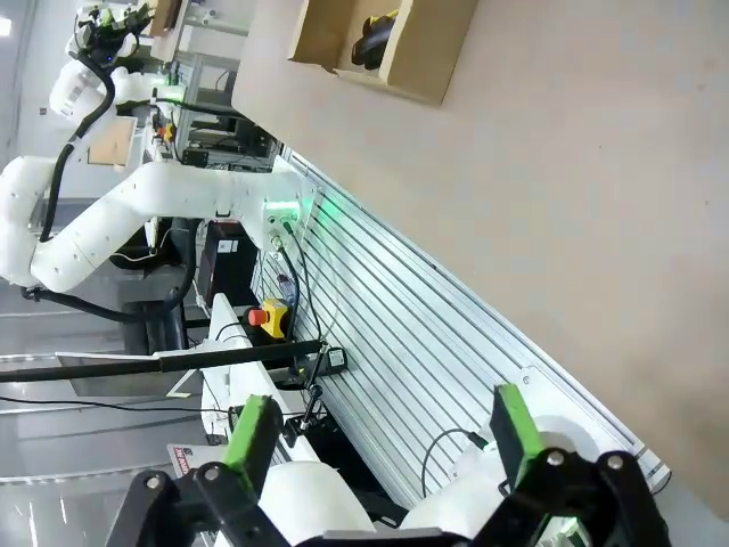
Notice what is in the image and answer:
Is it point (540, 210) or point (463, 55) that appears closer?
point (540, 210)

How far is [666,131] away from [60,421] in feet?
14.950

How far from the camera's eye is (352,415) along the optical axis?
81.0 cm

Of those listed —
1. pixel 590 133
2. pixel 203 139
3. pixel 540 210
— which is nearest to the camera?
pixel 590 133

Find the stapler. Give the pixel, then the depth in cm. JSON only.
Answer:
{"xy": [374, 41], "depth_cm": 44.9}

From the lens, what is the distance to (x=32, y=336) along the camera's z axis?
135.68 inches

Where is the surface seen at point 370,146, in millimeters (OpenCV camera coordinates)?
(9, -180, 523)

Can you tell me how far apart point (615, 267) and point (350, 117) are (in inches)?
16.23

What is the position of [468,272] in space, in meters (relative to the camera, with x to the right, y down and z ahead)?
(0.106, -0.010, 0.408)

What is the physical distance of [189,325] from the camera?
2.633 metres

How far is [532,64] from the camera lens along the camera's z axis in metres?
0.328

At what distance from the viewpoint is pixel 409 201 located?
471 millimetres

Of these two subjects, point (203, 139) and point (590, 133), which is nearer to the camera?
point (590, 133)

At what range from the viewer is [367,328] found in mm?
770

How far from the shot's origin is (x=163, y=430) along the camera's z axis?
363.5 centimetres

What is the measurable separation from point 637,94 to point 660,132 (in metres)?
0.038

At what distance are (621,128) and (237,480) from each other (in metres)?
0.346

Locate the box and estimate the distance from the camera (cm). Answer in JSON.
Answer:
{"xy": [424, 56], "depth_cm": 37.4}

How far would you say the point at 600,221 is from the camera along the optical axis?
11.63 inches
